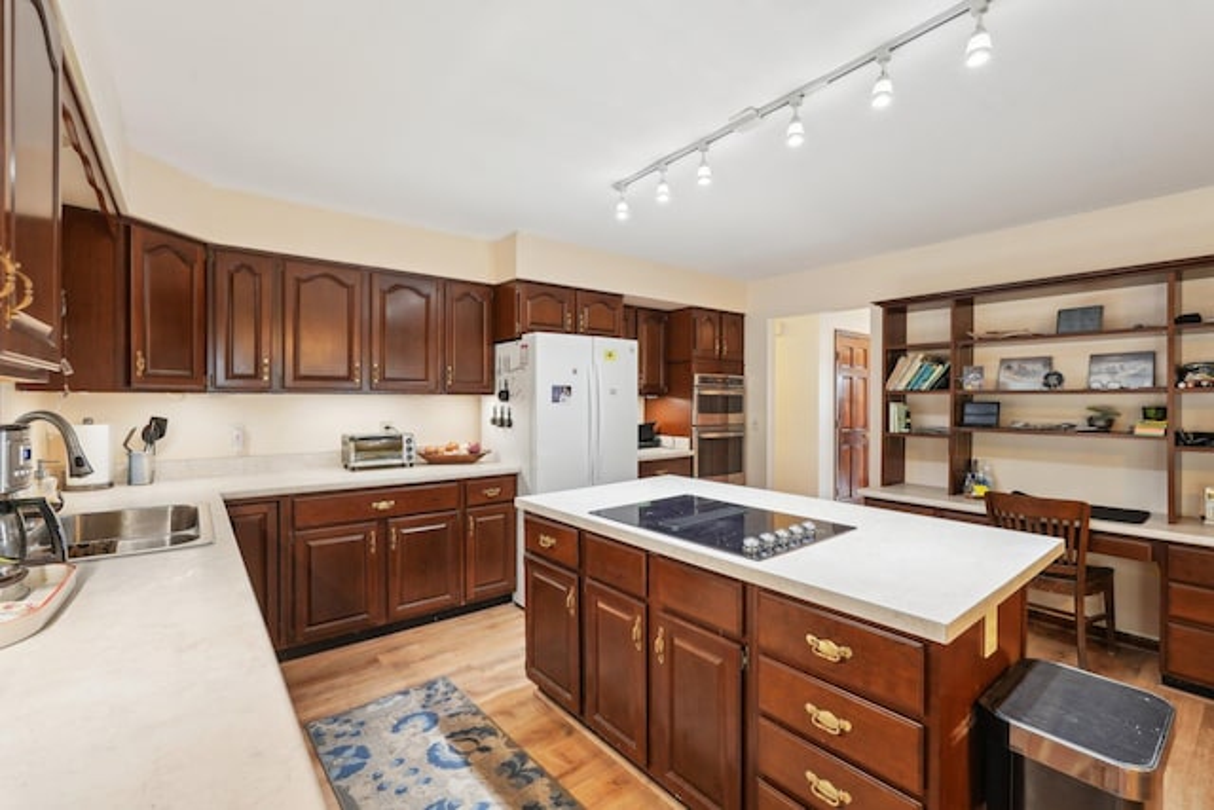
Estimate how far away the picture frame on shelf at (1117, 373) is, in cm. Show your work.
Edges: (1088, 371), (1155, 369)
Real size ≈ 38.4 cm
Apparent size = √((1155 - 1088)² + (371 - 369)²) = 67 px
Focal length ≈ 550 px
Distance = focal length × real size / apparent size = 550 × 38.4 / 67 = 315.2 cm
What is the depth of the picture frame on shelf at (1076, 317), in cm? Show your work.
Edges: (1055, 322), (1103, 317)
Real size ≈ 28.1 cm
Apparent size = √((1103 - 1055)² + (322 - 317)²) = 48 px
Distance = focal length × real size / apparent size = 550 × 28.1 / 48 = 322.0 cm
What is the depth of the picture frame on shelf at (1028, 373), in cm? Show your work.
Edges: (998, 369), (1052, 369)
Real size ≈ 34.8 cm
Apparent size = 1052 - 998 = 54 px
Distance = focal length × real size / apparent size = 550 × 34.8 / 54 = 354.4 cm
